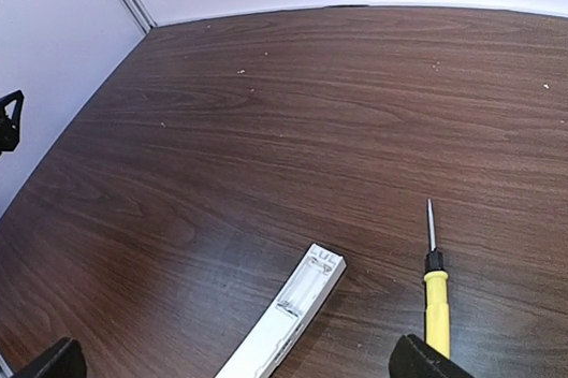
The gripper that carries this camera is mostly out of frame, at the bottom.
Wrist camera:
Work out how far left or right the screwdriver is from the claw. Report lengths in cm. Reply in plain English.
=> 14.9 cm to the right, roughly.
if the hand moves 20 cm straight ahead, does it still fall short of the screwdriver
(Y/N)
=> N.
